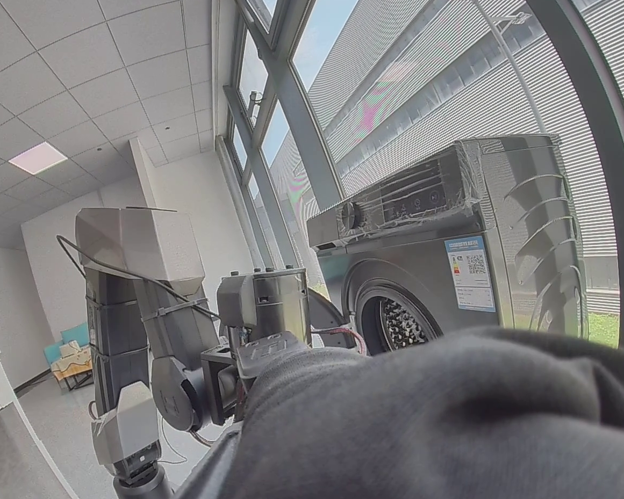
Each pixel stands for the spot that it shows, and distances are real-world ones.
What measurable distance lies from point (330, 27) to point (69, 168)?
426.8 cm

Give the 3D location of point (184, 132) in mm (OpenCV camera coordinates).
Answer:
(-2033, -1971, 4125)

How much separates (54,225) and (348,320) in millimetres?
5832

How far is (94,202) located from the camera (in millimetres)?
4214

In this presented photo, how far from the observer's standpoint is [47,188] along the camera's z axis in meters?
3.307

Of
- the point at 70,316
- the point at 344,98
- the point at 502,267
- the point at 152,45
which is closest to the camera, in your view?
the point at 502,267

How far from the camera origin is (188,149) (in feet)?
15.570

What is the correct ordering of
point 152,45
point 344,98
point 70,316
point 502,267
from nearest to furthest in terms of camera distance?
point 502,267, point 344,98, point 152,45, point 70,316

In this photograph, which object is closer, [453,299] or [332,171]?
[453,299]

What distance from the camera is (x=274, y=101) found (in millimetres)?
2435

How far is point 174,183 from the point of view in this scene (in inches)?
183.47

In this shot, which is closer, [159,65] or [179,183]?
[159,65]

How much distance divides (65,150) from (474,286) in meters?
4.588

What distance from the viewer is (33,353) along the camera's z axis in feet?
11.063

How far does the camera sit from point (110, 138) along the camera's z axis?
3256 millimetres

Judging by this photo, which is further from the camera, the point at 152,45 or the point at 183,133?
the point at 183,133

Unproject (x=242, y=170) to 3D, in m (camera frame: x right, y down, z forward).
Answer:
(-1.170, -1.387, 4.633)

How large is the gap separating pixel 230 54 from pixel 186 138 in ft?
6.419

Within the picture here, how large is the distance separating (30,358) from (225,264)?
4.228 m

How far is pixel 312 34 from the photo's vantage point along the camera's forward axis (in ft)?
5.026

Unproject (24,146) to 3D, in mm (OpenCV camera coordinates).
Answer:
(-3418, -1409, 2231)

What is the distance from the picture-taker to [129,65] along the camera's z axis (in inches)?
87.51

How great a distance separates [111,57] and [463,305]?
3.298 m
